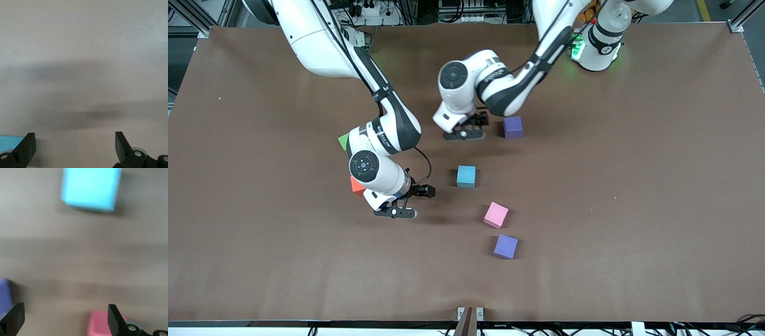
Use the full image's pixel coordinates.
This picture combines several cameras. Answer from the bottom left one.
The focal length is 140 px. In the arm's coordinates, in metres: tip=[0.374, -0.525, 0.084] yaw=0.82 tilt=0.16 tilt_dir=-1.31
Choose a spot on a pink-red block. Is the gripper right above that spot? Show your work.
Pink-red block: at (104, 326)
Going straight down, the gripper lands at: (73, 280)
Offset right in the image: about 0.051 m
Offset up in the image: about -0.062 m
Image right, in the arm's axes = (cos(yaw), sin(yaw)) = (cos(0.82), sin(0.82)) = (0.682, 0.731)
Image up, in the arm's axes = (-sin(yaw), cos(yaw)) = (-0.731, 0.682)
Move = offset right * image right + offset up * image up = 0.051 * (0.682, 0.731) + (-0.062) * (-0.731, 0.682) = (0.080, -0.005) m
Target = tip + move = (0.374, -0.525) + (0.080, -0.005) = (0.454, -0.530) m
Distance to move = sqrt(0.080^2 + (-0.005)^2) = 0.080 m
Lined up (within 0.02 m)? 0.080 >= 0.02, so no
